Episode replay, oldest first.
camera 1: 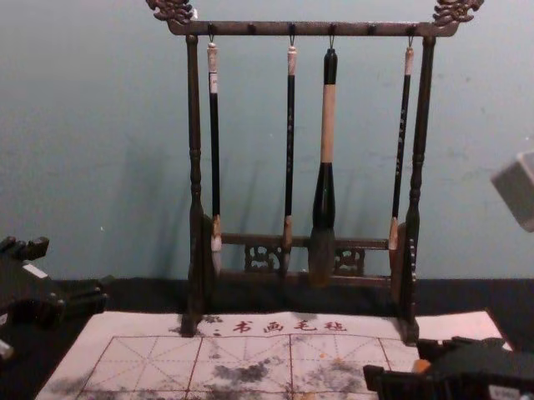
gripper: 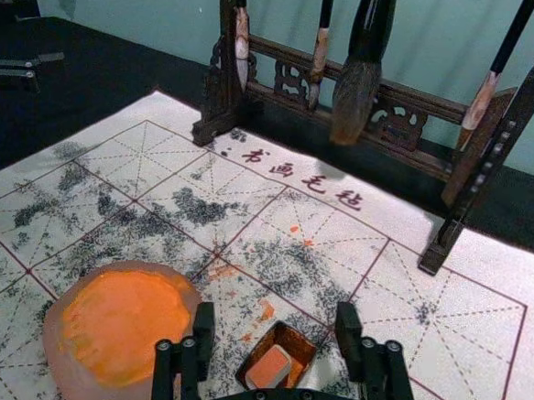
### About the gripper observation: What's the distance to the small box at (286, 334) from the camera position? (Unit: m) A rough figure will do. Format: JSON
{"answer_m": 0.19}

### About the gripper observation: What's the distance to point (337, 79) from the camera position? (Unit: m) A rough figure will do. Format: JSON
{"answer_m": 0.26}

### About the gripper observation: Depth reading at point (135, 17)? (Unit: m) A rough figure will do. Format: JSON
{"answer_m": 0.56}

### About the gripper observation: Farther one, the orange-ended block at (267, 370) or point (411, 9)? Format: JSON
{"answer": "point (411, 9)"}

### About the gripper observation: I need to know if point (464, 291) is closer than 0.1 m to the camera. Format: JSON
{"answer": false}

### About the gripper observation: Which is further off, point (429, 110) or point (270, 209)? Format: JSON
{"answer": "point (270, 209)"}

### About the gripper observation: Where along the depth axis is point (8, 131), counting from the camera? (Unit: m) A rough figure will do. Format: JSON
{"answer_m": 0.39}

